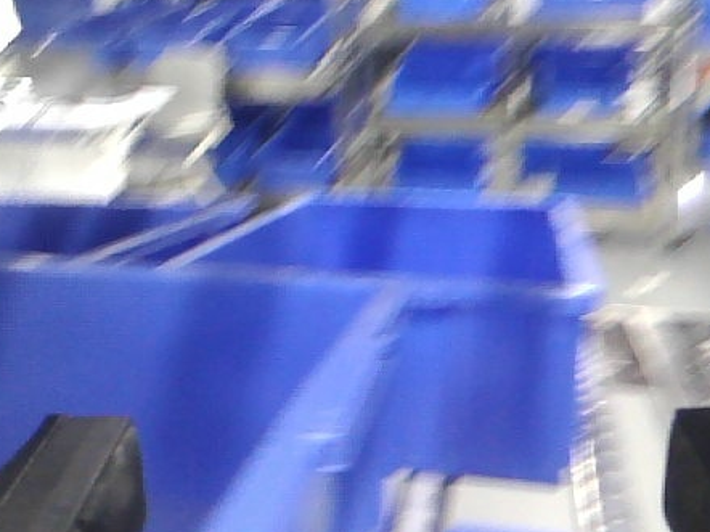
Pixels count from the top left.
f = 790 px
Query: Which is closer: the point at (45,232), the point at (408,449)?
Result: Closer: the point at (408,449)
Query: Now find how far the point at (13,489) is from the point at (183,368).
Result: 45 cm
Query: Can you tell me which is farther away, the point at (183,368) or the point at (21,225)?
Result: The point at (21,225).
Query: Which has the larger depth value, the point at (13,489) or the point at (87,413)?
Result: The point at (87,413) is deeper.
